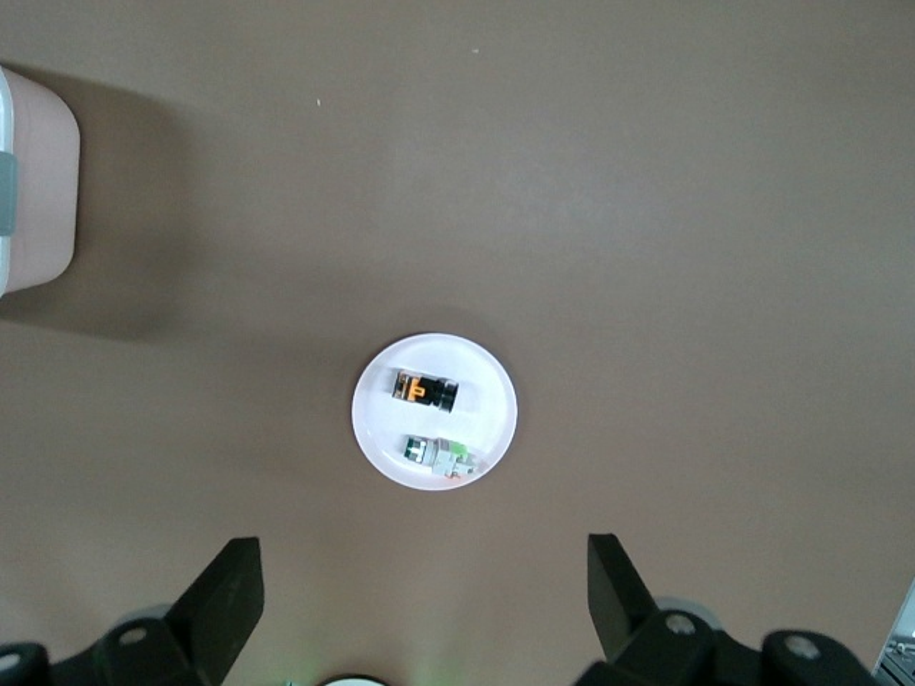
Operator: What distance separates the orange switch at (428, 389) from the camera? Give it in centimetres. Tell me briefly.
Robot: From the lens, the orange switch at (428, 389) is about 61.3 cm away.
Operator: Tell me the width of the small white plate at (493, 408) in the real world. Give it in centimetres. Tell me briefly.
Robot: The width across the small white plate at (493, 408) works out to 18.7 cm.
